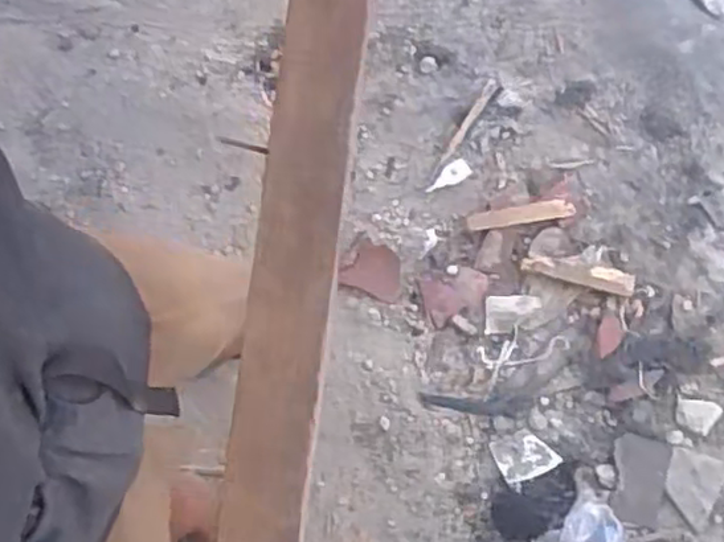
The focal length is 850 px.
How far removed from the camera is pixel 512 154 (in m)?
1.512

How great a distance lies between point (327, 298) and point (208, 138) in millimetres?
988

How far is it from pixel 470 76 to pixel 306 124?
3.262 ft

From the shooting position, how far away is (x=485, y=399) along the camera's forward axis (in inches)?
55.79

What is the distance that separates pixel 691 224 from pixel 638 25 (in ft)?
1.231

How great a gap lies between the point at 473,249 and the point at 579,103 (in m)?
0.337

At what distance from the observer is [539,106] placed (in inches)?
60.40

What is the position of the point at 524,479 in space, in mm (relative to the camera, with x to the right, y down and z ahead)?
(268, 343, 1394)

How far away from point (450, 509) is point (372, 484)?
134 millimetres

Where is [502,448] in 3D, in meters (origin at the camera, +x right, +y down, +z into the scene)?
(0.234, 0.296, 1.409)

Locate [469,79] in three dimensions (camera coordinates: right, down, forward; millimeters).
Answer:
(195, -348, 1543)

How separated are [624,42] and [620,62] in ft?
0.124

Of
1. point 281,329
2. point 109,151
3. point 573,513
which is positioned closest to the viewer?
point 281,329

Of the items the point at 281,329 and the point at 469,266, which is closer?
the point at 281,329

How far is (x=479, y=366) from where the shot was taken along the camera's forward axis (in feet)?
4.697

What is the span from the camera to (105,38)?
5.221ft

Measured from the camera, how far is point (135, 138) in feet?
5.050

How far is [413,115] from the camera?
1538mm

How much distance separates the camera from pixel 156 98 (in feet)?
5.092

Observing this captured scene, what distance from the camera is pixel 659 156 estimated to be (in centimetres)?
150.0

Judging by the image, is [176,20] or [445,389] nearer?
[445,389]

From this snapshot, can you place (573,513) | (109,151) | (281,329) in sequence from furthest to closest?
1. (109,151)
2. (573,513)
3. (281,329)
